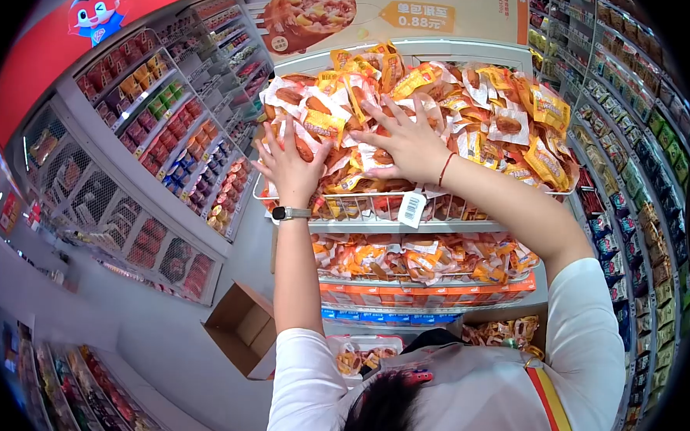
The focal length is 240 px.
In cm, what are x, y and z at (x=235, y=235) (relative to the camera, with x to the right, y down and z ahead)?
(-101.8, 18.7, 206.2)

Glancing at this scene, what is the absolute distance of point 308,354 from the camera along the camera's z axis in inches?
12.20

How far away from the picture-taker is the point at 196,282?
5.443 ft

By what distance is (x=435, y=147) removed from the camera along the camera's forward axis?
33.3 centimetres

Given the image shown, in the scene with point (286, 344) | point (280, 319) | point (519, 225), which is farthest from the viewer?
point (280, 319)

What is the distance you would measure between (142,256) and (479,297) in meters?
1.879

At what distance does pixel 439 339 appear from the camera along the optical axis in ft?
1.854

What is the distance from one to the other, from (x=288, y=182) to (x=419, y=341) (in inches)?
21.06

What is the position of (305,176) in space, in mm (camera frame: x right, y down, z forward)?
(-67, -66, 401)

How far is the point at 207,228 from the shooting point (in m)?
1.782

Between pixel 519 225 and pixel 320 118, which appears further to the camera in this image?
pixel 320 118

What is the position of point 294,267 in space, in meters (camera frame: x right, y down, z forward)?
(-0.084, 0.086, 0.385)

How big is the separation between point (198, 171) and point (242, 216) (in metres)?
0.644

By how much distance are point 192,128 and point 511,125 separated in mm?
2098

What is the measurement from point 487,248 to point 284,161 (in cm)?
55.7

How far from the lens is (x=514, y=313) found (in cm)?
77.8

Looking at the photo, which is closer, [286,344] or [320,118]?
[286,344]

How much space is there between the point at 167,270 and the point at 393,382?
1.766 m

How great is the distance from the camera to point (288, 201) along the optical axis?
15.59 inches

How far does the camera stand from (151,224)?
1240mm

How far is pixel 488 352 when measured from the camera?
0.247 metres

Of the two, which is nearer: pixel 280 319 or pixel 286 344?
pixel 286 344

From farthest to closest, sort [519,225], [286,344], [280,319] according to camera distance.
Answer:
[280,319] → [286,344] → [519,225]
